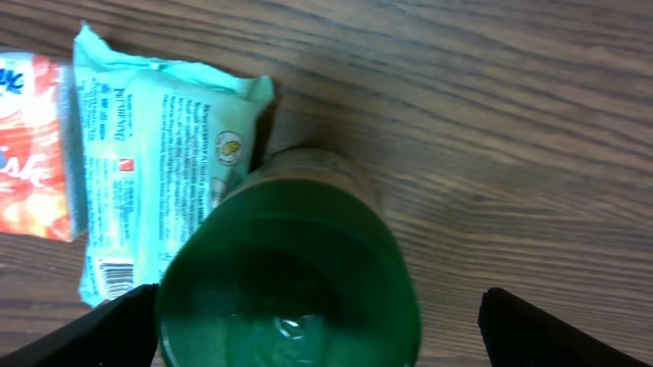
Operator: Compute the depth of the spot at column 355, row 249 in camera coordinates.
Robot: ~7.3 cm
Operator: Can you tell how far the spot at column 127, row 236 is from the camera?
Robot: ~14.0 cm
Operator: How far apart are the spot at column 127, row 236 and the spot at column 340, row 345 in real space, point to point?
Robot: ~10.7 cm
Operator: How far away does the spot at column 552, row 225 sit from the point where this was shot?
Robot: ~15.9 cm
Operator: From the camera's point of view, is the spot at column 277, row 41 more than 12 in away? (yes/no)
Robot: no
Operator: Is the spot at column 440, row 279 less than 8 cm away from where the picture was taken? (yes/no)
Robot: no
